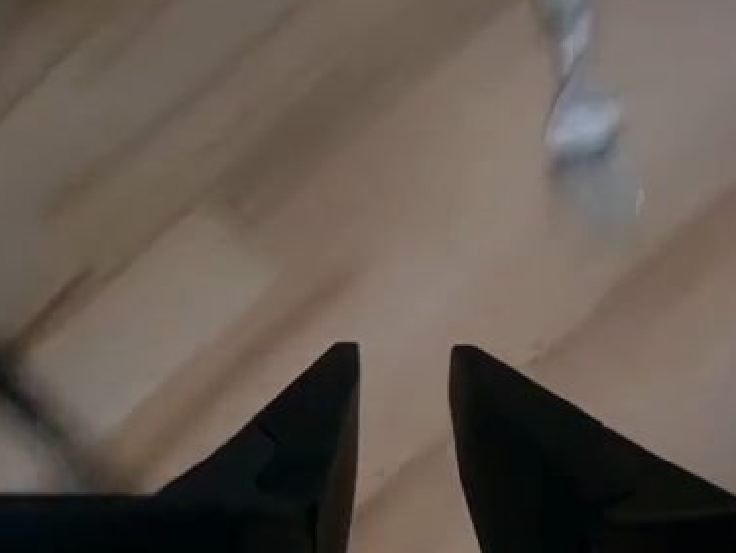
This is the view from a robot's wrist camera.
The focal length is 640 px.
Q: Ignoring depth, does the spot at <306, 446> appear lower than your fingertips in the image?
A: Yes.
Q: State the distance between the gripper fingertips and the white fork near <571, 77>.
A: 17.4 centimetres.
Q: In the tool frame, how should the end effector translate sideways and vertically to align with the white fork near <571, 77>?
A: 7.0 centimetres to the right, then 4.2 centimetres up.
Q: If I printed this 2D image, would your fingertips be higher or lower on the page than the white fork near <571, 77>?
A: Lower.
